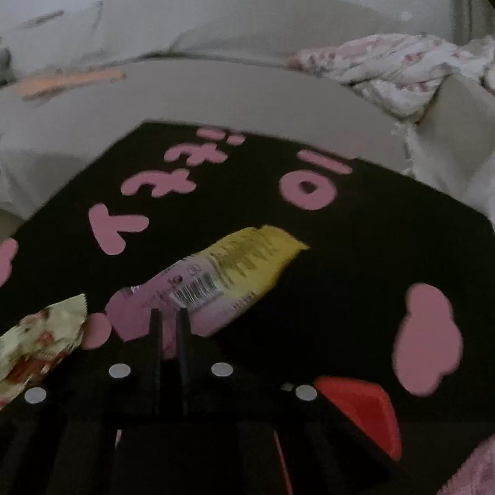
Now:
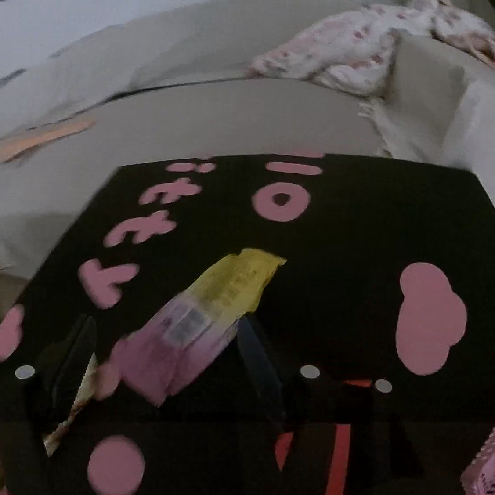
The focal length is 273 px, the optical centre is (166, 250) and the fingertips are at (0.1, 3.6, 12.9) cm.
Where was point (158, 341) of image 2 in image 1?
[164, 299]
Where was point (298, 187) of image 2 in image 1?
[326, 181]
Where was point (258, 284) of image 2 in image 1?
[278, 263]
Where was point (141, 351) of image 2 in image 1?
[142, 307]
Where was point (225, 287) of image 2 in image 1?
[243, 257]
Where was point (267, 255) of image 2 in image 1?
[289, 237]
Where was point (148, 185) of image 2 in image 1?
[175, 143]
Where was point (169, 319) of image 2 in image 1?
[180, 278]
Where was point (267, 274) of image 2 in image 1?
[288, 255]
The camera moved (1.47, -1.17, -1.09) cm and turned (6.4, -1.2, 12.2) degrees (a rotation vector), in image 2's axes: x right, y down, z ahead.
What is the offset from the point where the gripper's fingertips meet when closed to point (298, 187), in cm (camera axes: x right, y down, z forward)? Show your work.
Same point in image 1: (326, 181)
Lens distortion: too large to triangulate
Depth by eye ≈ 24.8 cm
Right of the camera ≈ 13.4 cm
Down from the camera ≈ -6.4 cm
From the fingertips = (right, down, depth) - fingertips = (13.4, -6.4, 24.8) - (0.1, 3.6, 12.9) = (13.3, -10.0, 11.9) cm
Between the fingers? no
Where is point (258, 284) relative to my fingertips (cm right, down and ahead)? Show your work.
Same point in image 1: (278, 263)
Lens distortion: too large to triangulate
Depth by eye ≈ 17.5 cm
Right of the camera ≈ 6.2 cm
Down from the camera ≈ 2.3 cm
From the fingertips = (right, down, depth) - fingertips = (6.2, 2.3, 17.5) - (0.1, 3.6, 12.9) = (6.1, -1.3, 4.6) cm
Between the fingers? no
